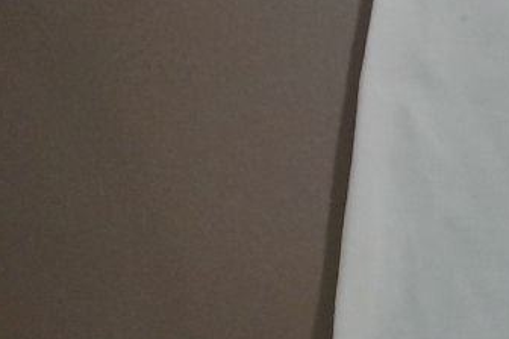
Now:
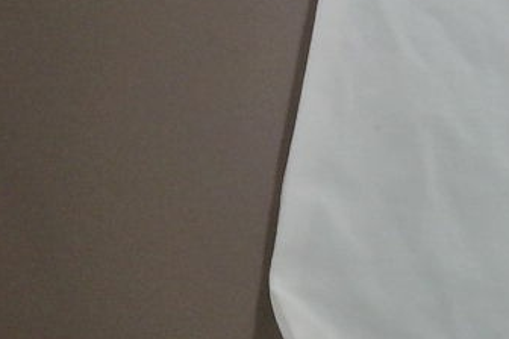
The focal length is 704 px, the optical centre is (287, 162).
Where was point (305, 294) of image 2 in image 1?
[386, 207]
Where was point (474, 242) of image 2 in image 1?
out of view
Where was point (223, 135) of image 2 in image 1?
[289, 25]
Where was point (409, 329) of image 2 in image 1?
[505, 247]
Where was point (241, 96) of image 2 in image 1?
out of view
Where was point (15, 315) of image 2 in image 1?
[58, 227]
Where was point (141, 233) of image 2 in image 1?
[198, 136]
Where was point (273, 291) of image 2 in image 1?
[349, 203]
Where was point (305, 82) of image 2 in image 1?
out of view
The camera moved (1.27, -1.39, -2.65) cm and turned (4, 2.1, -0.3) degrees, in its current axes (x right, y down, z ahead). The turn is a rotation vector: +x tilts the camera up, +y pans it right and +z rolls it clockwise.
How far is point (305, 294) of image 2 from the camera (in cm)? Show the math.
Same point in image 1: (386, 207)
Lens distortion: small
Corrected for the turn = (386, 207) rotated by (-4, -2.1, 0.3) degrees = (360, 257)
Disparity in x = 360 - 305 = 55 px
Pixels from centre = 360 - 287 = 73 px
Depth = (focal length × move right - pixels from centre × move ahead) / disparity = (704 × 1.27 - 73 × (-2.65)) / 55 = (894.08 - (-193.45)) / 55 = 1087.53 / 55 = 19.8 cm
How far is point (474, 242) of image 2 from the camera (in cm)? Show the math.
Same point in image 1: out of view, so can't triangulate
Depth by eye ≈ 21.4 cm
